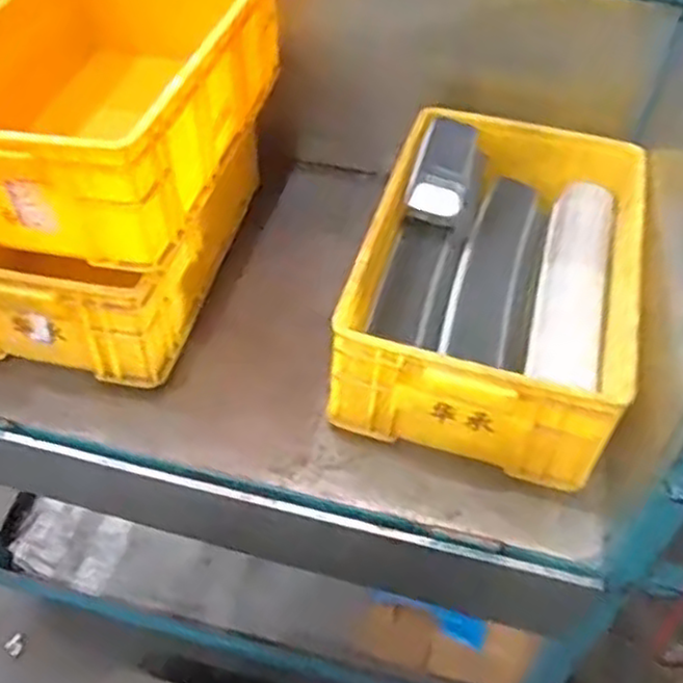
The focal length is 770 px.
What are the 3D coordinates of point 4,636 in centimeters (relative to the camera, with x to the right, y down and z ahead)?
(-60.3, 52.8, 135.0)

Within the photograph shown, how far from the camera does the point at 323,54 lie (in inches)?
48.38

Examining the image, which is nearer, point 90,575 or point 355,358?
point 355,358

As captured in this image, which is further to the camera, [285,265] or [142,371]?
[285,265]

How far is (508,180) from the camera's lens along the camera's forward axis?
3.705ft

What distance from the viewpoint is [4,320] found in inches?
35.77

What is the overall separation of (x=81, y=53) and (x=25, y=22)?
10.4 centimetres

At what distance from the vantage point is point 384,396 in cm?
88.8

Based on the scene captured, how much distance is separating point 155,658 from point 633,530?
0.860 m

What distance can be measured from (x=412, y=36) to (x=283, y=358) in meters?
0.576

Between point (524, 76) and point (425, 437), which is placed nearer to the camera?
point (425, 437)

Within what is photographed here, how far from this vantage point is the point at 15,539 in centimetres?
133.8

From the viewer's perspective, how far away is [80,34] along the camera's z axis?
102.3 cm

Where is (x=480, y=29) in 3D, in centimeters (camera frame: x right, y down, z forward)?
(22.6, -50.9, 125.0)

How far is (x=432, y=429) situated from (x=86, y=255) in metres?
0.446

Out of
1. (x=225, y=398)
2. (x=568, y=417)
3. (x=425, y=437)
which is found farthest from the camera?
(x=225, y=398)

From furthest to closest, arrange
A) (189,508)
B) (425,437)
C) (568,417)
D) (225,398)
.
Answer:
(189,508) > (225,398) > (425,437) > (568,417)

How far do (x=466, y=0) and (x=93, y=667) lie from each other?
4.134 feet

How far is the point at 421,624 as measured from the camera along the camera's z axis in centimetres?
129.5

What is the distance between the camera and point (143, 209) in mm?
800

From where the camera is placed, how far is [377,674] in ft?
4.204

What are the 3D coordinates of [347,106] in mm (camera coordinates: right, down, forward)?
(10, -398, 1288)

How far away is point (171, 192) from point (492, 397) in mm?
415
